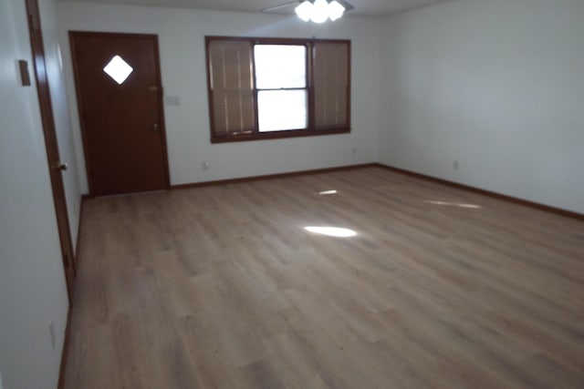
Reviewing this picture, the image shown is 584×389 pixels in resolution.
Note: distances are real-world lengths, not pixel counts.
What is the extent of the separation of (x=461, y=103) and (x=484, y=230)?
86.8 inches

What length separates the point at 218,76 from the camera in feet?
19.7

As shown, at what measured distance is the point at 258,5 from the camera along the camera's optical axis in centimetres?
535

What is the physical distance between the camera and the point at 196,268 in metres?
3.46

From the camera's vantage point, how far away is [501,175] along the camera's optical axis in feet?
17.2

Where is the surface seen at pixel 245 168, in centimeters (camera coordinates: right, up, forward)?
(-71, 41, 647)

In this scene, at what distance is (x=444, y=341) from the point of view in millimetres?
2414

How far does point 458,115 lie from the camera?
5734mm

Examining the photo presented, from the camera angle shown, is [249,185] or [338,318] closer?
[338,318]

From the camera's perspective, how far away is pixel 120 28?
5367mm

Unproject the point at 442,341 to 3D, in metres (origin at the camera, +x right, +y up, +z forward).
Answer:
(0.86, -0.85, 2.41)

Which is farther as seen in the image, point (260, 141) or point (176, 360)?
point (260, 141)

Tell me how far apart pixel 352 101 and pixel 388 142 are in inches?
36.6

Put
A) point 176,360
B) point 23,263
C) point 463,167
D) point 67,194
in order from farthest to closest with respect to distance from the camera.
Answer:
point 463,167 → point 67,194 → point 176,360 → point 23,263

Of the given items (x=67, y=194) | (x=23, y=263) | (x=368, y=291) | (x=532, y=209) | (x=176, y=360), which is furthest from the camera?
(x=532, y=209)

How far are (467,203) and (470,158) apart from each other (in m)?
0.82

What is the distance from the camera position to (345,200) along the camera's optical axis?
5375mm

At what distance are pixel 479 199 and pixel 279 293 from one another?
11.2 feet

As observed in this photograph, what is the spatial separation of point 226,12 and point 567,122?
4451 millimetres

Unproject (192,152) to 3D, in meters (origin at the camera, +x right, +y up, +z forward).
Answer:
(-1.45, 0.61, 6.08)

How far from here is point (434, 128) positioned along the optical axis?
618 centimetres

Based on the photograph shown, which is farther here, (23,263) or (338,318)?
(338,318)

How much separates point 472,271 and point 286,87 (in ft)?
14.0
